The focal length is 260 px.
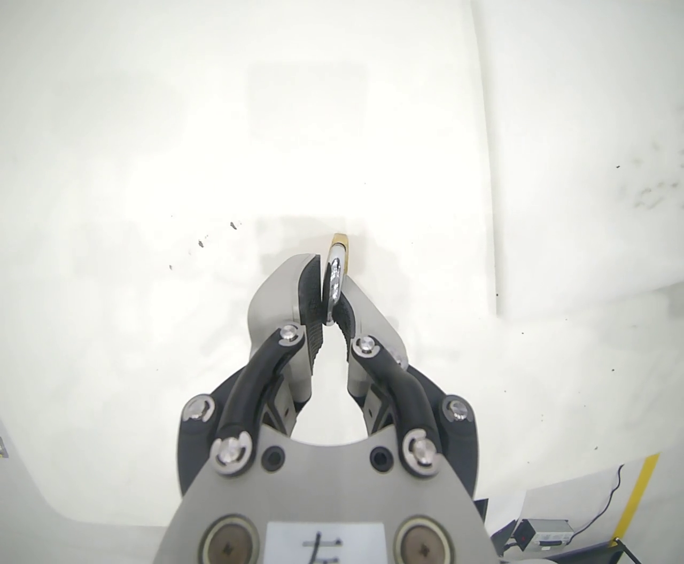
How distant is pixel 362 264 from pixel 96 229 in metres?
0.17

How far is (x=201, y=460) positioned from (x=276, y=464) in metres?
0.02

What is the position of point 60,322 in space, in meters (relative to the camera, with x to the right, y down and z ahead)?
(-0.192, 0.029, 0.168)

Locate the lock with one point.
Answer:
(337, 256)

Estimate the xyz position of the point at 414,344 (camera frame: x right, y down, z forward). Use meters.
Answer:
(0.058, 0.044, 0.180)

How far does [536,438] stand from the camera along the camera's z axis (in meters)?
0.21

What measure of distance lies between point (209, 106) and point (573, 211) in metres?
0.23

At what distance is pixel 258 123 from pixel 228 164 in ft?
0.10

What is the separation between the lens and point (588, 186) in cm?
15.3

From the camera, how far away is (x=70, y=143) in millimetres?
140

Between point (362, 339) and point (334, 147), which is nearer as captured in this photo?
point (362, 339)

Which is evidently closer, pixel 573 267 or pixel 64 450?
pixel 573 267

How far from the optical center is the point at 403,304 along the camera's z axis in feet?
0.56

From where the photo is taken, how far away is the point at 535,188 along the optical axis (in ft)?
0.50

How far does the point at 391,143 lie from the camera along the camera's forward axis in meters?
0.15

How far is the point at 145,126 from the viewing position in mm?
140

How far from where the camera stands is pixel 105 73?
13.2cm
